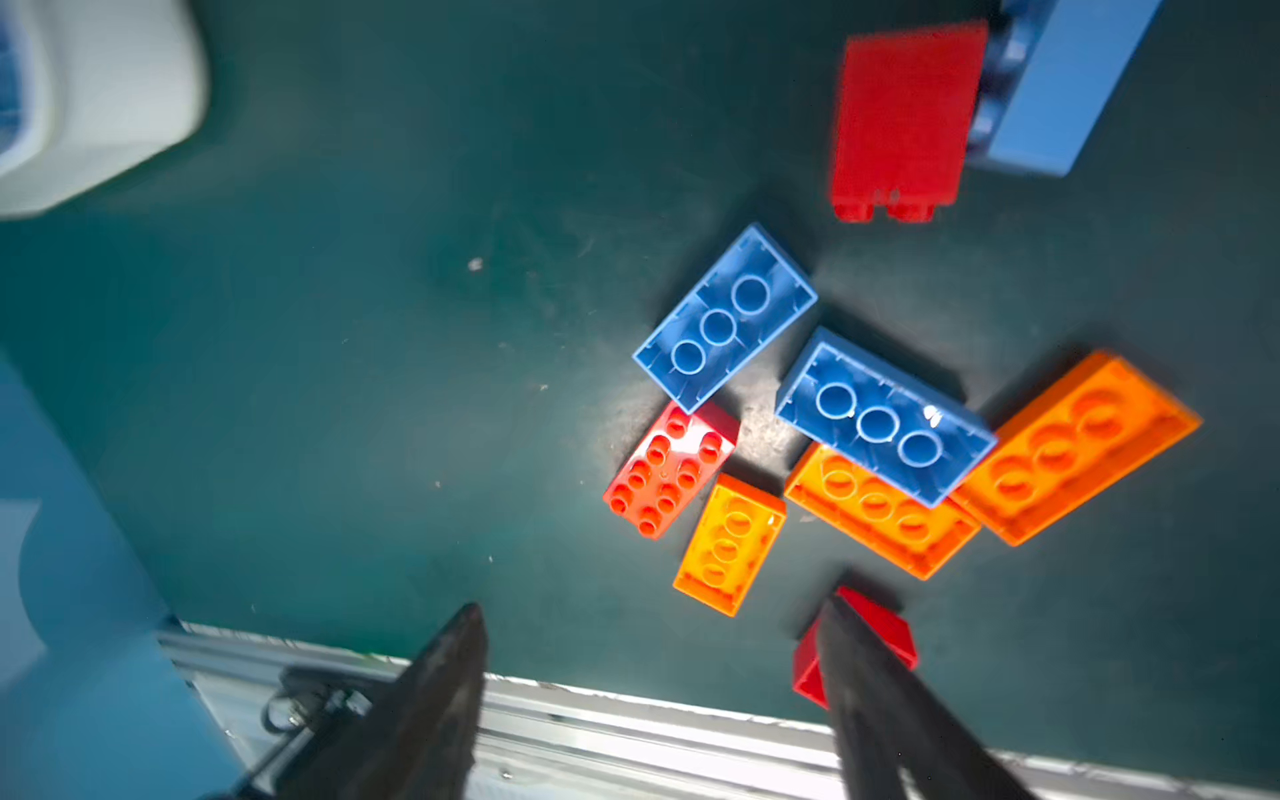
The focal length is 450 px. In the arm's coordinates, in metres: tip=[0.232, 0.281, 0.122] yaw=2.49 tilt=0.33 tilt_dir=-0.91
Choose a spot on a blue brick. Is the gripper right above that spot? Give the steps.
Blue brick: at (753, 293)
Where the gripper would land: (713, 432)
Gap right in the image ≈ 0.010 m
Gap up in the image ≈ 0.051 m
Image right, in the arm's axes = (cos(yaw), sin(yaw)) = (cos(2.49), sin(2.49)) = (-0.795, 0.606)
Image up, in the arm's axes = (-sin(yaw), cos(yaw)) = (-0.606, -0.795)
Move = gap right × image right + gap up × image up = 0.010 × (-0.795, 0.606) + 0.051 × (-0.606, -0.795) = (-0.039, -0.034) m
Target = tip + move = (0.232, 0.281) + (-0.039, -0.034) = (0.193, 0.247) m
Length of the move = √((-0.039)² + (-0.034)²) = 0.052 m
Lined up (within 0.02 m)? 0.052 ≥ 0.02, so no
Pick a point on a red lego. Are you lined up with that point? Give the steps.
Red lego: at (673, 465)
Where the gripper would land: (713, 432)
Gap right in the image ≈ -0.017 m
Gap up in the image ≈ -0.018 m
Image right, in the arm's axes = (cos(yaw), sin(yaw)) = (cos(2.49), sin(2.49)) = (-0.795, 0.606)
Image up, in the arm's axes = (-sin(yaw), cos(yaw)) = (-0.606, -0.795)
Move = gap right × image right + gap up × image up = -0.017 × (-0.795, 0.606) + (-0.018) × (-0.606, -0.795) = (0.024, 0.004) m
Target = tip + move = (0.232, 0.281) + (0.024, 0.004) = (0.256, 0.285) m
Length of the move = √(0.024² + 0.004²) = 0.024 m
Lined up (within 0.02 m)? 0.024 ≥ 0.02, so no
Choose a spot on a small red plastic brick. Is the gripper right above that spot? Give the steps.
Small red plastic brick: at (909, 81)
Where the gripper would land: (713, 432)
Gap right in the image ≈ 0.045 m
Gap up in the image ≈ 0.107 m
Image right, in the arm's axes = (cos(yaw), sin(yaw)) = (cos(2.49), sin(2.49)) = (-0.795, 0.606)
Image up, in the arm's axes = (-sin(yaw), cos(yaw)) = (-0.606, -0.795)
Move = gap right × image right + gap up × image up = 0.045 × (-0.795, 0.606) + 0.107 × (-0.606, -0.795) = (-0.101, -0.058) m
Target = tip + move = (0.232, 0.281) + (-0.101, -0.058) = (0.131, 0.223) m
Length of the move = √((-0.101)² + (-0.058)²) = 0.116 m
Lined up (within 0.02 m)? 0.116 ≥ 0.02, so no
